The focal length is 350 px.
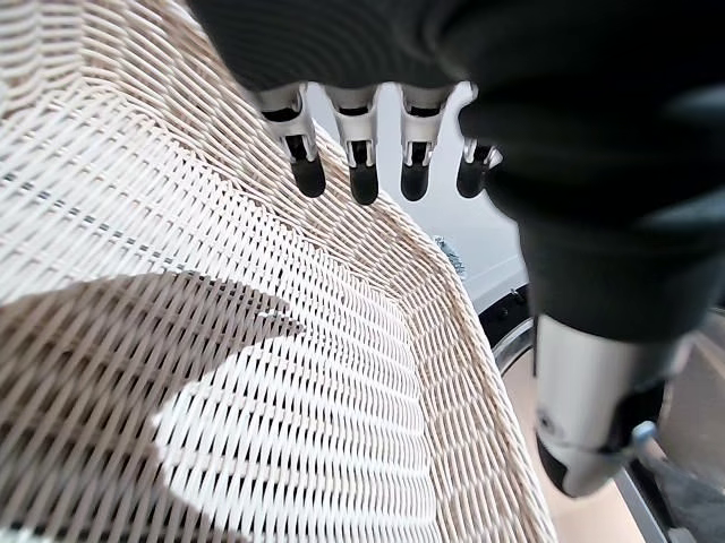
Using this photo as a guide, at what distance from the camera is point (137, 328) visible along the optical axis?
0.15 m

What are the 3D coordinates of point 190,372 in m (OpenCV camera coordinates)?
(-0.078, 0.036, 0.155)

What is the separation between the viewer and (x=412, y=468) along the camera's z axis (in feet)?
0.77

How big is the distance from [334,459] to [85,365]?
0.405ft

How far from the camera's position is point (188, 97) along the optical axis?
0.21 m

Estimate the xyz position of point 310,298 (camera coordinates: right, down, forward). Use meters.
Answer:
(-0.042, 0.005, 0.248)

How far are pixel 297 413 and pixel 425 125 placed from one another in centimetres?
15.1

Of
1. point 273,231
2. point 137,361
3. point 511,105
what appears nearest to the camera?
point 511,105

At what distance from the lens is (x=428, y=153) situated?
14.6cm

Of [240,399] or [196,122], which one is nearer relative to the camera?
[240,399]

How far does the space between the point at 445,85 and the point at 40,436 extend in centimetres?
15.0

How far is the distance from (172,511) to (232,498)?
0.076 ft

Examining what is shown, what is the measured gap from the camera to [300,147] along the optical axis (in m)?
0.13

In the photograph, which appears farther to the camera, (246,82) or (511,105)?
(246,82)

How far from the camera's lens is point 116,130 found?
0.19 metres

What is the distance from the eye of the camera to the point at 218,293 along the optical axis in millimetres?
187

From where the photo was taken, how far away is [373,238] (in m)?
0.30
